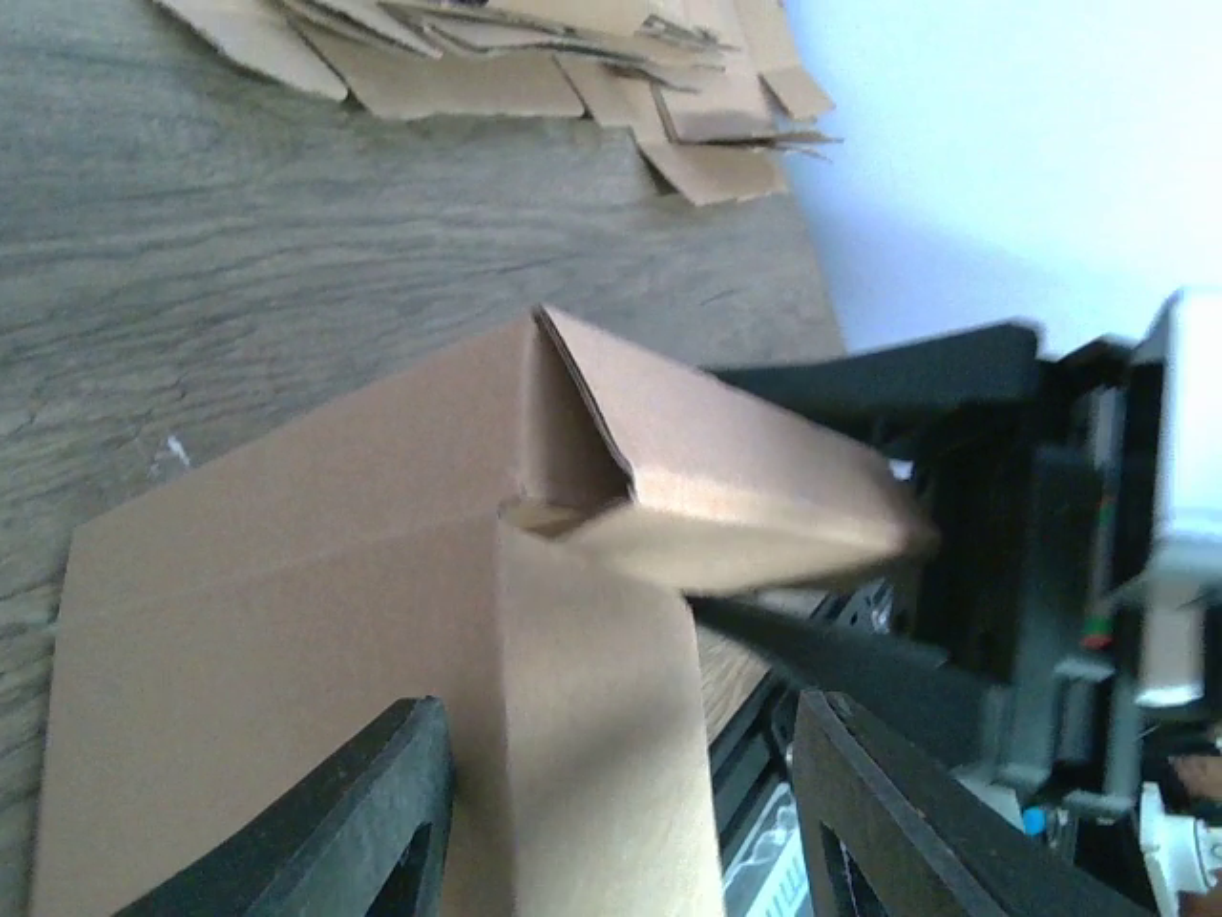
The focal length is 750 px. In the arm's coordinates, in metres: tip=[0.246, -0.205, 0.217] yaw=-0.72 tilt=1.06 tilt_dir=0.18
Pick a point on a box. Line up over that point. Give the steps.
Box: at (571, 726)
Going straight down, the gripper lands at: (556, 736)
Error right in the image ~ 0.005 m
Error up in the image ~ 0.002 m
Image right, in the arm's axes = (cos(yaw), sin(yaw)) = (cos(-0.72), sin(-0.72)) = (0.752, -0.659)
Image up, in the arm's axes = (-sin(yaw), cos(yaw)) = (0.659, 0.752)
Move = error right * image right + error up * image up = 0.005 * (0.752, -0.659) + 0.002 * (0.659, 0.752) = (0.005, -0.002) m
New position = tip + move = (0.246, -0.205) + (0.005, -0.002) = (0.251, -0.207) m
Length of the move = sqrt(0.005**2 + (-0.002)**2) = 0.005 m
Lined up to begin with (within 0.02 m)? 0.005 < 0.02, so yes
